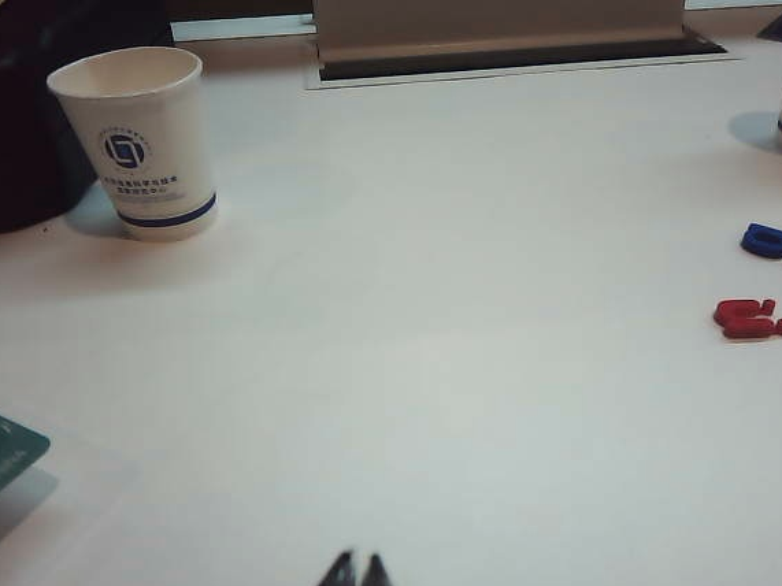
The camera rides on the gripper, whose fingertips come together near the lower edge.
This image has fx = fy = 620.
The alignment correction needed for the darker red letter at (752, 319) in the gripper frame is 16cm right and 5cm down.
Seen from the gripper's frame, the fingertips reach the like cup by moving 13cm left, 1cm up and 25cm forward.
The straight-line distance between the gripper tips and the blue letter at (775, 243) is 32cm.
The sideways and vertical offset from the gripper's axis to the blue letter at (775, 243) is 20cm right and 4cm down.
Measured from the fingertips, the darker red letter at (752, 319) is 25cm away.
